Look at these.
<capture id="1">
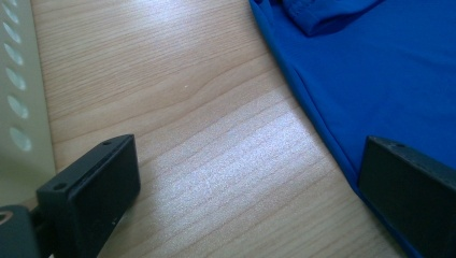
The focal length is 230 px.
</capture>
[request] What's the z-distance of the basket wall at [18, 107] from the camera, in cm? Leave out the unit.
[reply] 9.0
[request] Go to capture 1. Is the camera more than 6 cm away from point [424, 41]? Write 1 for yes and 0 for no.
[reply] 1
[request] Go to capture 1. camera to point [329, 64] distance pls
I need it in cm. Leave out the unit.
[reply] 12.8
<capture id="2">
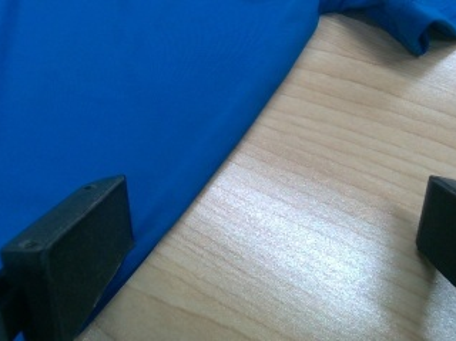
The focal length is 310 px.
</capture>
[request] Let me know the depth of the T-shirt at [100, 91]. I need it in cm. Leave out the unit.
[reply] 13.5
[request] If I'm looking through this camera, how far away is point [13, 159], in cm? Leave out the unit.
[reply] 12.4
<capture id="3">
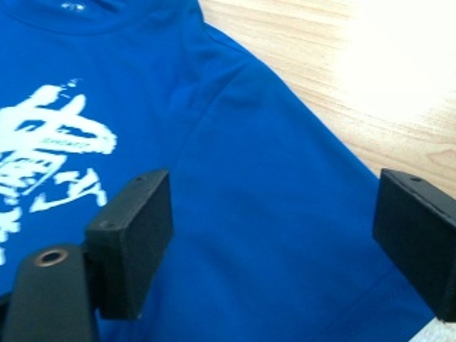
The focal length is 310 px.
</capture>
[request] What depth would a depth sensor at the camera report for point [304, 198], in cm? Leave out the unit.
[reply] 12.8
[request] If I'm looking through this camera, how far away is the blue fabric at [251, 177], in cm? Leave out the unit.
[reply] 13.4
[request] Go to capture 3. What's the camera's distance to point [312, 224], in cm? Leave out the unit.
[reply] 12.2
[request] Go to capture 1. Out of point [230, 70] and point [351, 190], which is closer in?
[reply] point [351, 190]
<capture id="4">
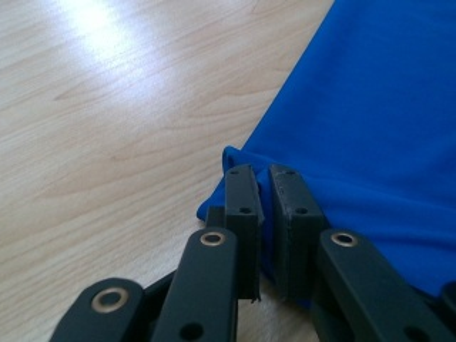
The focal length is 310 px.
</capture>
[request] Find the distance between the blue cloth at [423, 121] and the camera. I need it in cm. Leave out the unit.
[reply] 13.0
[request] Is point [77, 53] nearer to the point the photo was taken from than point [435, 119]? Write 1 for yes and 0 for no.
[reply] 0
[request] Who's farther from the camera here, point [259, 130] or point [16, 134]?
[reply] point [16, 134]
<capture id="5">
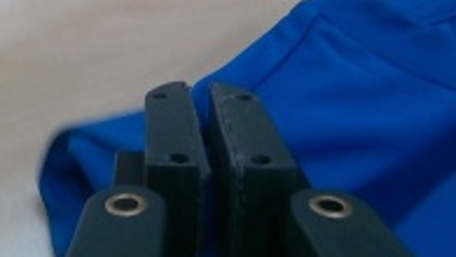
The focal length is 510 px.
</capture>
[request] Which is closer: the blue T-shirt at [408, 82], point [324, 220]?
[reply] point [324, 220]
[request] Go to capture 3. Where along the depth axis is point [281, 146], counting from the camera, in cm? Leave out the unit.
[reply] 14.2
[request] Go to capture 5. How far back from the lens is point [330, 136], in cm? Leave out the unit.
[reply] 17.1
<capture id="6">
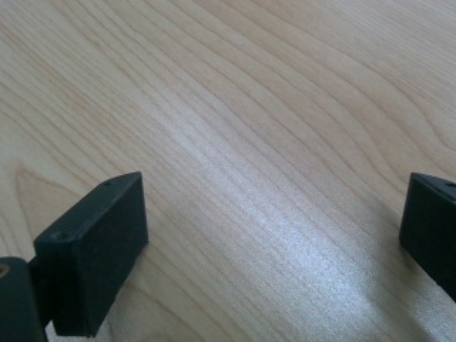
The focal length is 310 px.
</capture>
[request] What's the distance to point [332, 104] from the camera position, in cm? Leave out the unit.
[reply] 12.4
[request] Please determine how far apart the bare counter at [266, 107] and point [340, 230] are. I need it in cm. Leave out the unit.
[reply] 5.6
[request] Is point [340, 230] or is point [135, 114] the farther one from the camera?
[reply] point [135, 114]
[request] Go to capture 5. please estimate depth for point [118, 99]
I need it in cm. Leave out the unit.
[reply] 18.1
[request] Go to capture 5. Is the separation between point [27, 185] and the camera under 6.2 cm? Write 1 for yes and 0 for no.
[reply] 0
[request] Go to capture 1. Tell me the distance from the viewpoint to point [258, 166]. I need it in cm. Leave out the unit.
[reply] 10.2
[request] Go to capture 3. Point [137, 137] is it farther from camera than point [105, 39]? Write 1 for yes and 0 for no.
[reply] 0
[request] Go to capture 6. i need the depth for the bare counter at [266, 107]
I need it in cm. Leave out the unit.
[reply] 12.5
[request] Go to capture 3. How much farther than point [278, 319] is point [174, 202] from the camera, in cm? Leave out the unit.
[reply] 2.5
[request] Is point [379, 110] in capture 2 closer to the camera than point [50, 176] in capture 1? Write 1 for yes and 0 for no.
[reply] 0
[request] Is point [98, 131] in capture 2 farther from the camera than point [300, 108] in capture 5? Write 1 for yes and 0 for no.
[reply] 0
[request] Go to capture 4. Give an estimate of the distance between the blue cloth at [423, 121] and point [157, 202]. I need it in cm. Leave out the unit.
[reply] 11.7
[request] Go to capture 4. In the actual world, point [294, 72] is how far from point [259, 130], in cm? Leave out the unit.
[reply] 5.0
